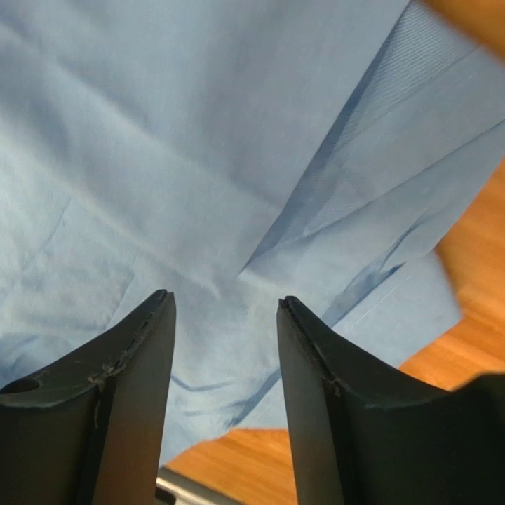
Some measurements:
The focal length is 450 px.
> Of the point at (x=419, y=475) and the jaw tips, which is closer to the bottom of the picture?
The point at (x=419, y=475) is closer to the bottom edge than the jaw tips.
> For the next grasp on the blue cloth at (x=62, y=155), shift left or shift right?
To bring the tool in line with the blue cloth, nudge it left.
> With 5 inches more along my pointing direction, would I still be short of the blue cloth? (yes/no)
no
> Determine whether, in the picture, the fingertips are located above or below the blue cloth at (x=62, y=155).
In the picture, the fingertips are below the blue cloth at (x=62, y=155).
